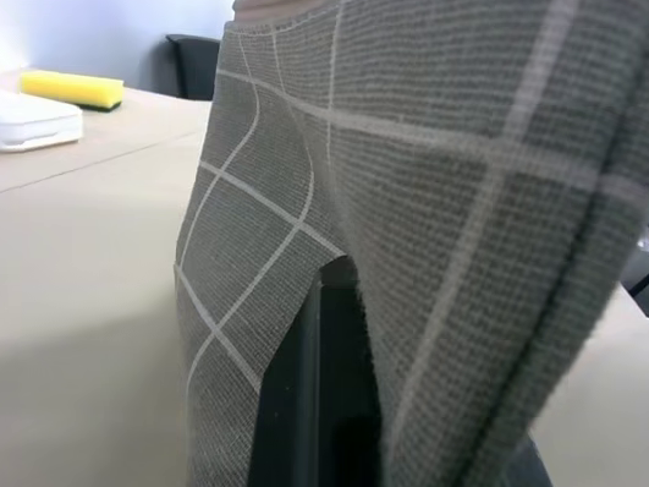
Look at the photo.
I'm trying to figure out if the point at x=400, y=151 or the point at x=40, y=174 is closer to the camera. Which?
the point at x=400, y=151

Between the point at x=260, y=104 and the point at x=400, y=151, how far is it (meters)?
about 0.076 meters

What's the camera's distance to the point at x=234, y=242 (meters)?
about 0.125 meters

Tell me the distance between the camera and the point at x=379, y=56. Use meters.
about 0.067 meters

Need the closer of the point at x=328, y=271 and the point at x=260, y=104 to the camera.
the point at x=328, y=271

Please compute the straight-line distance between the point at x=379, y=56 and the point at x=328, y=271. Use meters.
about 0.034 meters

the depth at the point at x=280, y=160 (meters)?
about 0.118 meters

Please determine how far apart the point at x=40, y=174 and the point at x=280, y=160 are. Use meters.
about 0.326 meters

